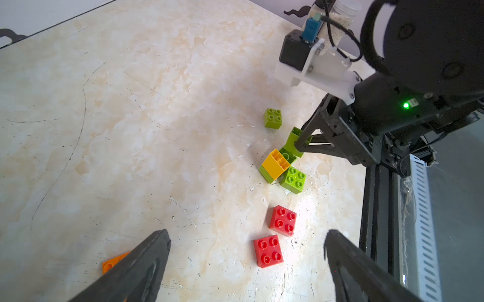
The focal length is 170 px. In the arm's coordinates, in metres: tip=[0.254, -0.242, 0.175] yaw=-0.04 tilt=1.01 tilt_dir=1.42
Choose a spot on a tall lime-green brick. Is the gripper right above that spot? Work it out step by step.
Tall lime-green brick: pixel (273, 114)
Going straight down, the gripper lands at: (223, 245)
Offset right in the image ~ 0.084 m
Offset up in the image ~ 0.215 m
Image right, in the arm's axes = (cos(yaw), sin(yaw)) = (cos(-0.04), sin(-0.04)) = (0.999, -0.040)
Image up, in the arm's axes = (-sin(yaw), cos(yaw)) = (0.040, 0.999)
Move = offset right * image right + offset up * image up = 0.084 * (0.999, -0.040) + 0.215 * (0.040, 0.999) = (0.093, 0.211) m
New position = tip + move = (0.254, -0.242) + (0.093, 0.211) = (0.347, -0.031) m
Length of the move = sqrt(0.093**2 + 0.211**2) = 0.231 m
Lined up (within 0.02 m)? 0.231 >= 0.02, so no
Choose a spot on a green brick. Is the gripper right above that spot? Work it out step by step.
Green brick: pixel (295, 178)
Going straight down, the gripper lands at: (223, 245)
Offset right in the image ~ 0.111 m
Offset up in the image ~ 0.092 m
Image right, in the arm's axes = (cos(yaw), sin(yaw)) = (cos(-0.04), sin(-0.04)) = (0.999, -0.040)
Image up, in the arm's axes = (-sin(yaw), cos(yaw)) = (0.040, 0.999)
Move = offset right * image right + offset up * image up = 0.111 * (0.999, -0.040) + 0.092 * (0.040, 0.999) = (0.115, 0.087) m
New position = tip + move = (0.254, -0.242) + (0.115, 0.087) = (0.369, -0.155) m
Length of the move = sqrt(0.115**2 + 0.087**2) = 0.144 m
Lined up (within 0.02 m)? 0.144 >= 0.02, so no
